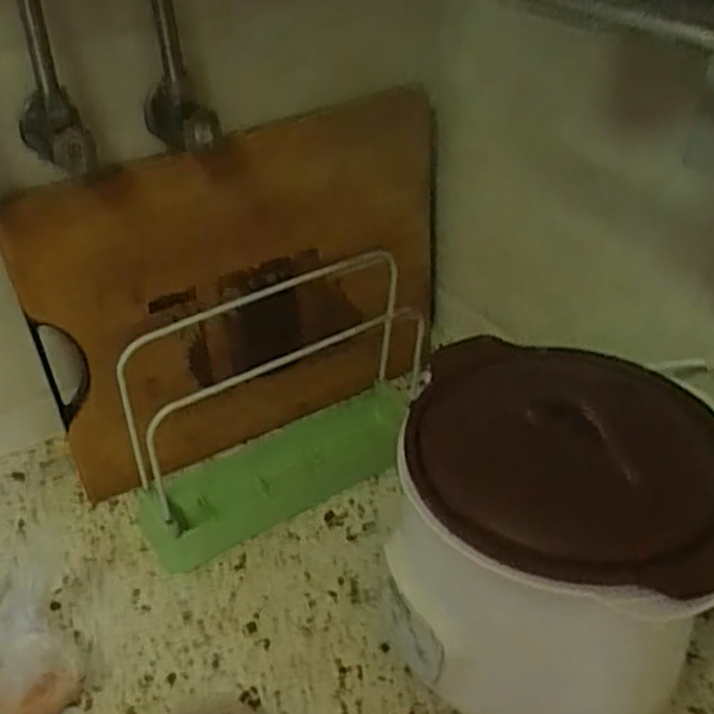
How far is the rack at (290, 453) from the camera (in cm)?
68.2
